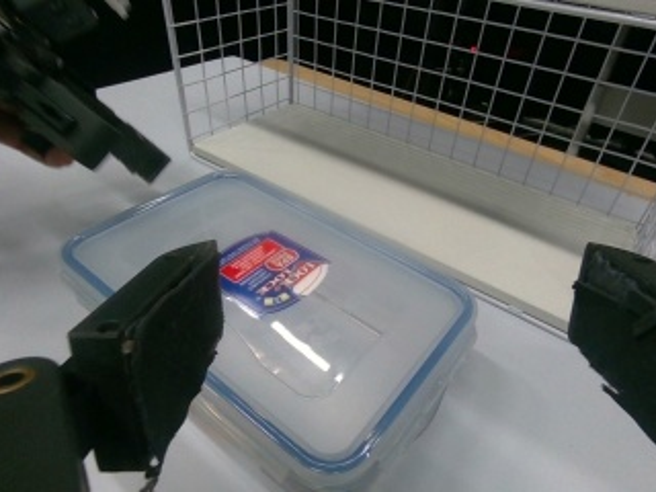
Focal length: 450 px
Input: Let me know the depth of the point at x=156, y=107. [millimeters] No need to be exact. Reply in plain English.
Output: That's 540 mm.
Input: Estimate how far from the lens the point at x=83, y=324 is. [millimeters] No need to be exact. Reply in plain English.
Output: It's about 65 mm away.
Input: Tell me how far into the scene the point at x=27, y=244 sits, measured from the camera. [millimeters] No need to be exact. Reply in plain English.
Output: About 339 mm from the camera.
